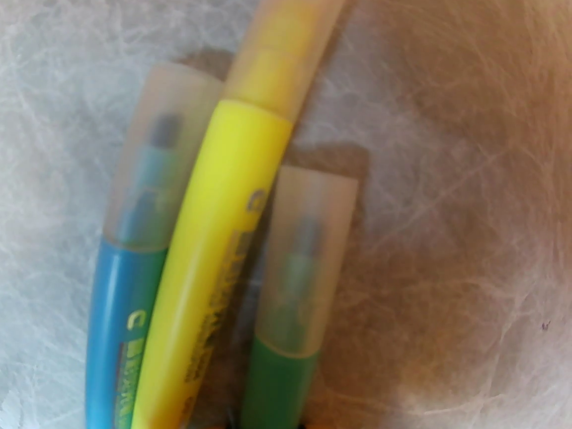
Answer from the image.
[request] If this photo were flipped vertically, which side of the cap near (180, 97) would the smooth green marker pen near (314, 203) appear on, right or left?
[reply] Right.
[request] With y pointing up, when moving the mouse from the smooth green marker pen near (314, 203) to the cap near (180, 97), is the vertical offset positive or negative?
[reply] Positive.
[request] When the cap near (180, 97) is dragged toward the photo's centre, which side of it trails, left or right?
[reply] Left.
